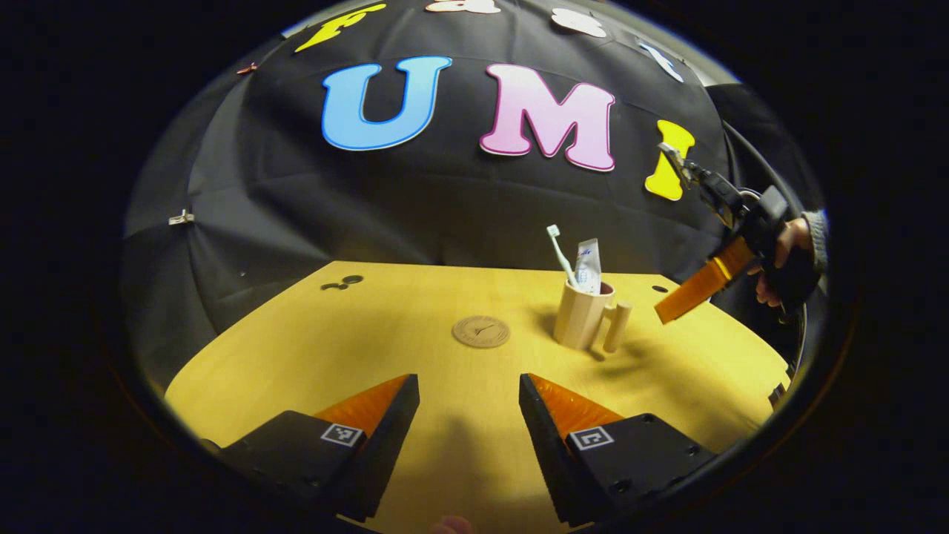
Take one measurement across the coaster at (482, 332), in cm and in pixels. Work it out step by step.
True size ≈ 9.0 cm
Opposite edges: (451, 332), (510, 332)
Apparent size = 510 - 451 = 59 px
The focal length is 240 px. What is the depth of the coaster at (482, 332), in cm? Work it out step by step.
Depth = focal length * true size / apparent size = 240 * 9.0 / 59 = 36.6 cm
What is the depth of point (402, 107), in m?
0.397
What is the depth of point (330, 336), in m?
0.295
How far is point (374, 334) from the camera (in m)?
0.318
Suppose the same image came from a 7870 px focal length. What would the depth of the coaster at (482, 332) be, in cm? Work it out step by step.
Depth = focal length * true size / apparent size = 7870 * 9.0 / 59 = 1200.5 cm
